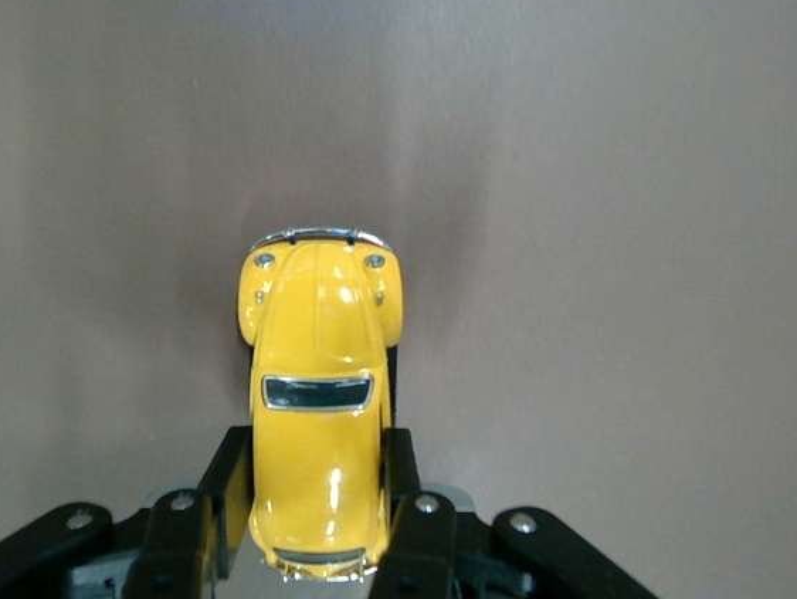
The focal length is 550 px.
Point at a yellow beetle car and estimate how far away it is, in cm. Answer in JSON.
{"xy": [321, 287], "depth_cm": 14.3}
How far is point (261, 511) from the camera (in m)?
0.144
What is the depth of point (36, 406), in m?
0.170
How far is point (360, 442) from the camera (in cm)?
14.2
